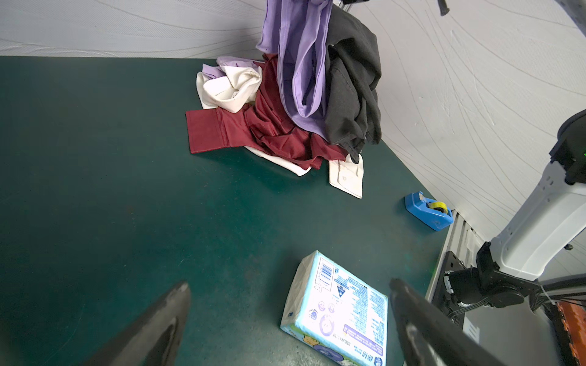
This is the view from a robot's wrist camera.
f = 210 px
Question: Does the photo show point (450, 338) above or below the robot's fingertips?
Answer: below

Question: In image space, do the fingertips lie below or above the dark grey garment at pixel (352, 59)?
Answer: below

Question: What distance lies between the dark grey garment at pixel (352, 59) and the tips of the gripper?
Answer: 393 mm

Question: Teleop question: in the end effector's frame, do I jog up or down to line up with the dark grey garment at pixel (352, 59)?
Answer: up

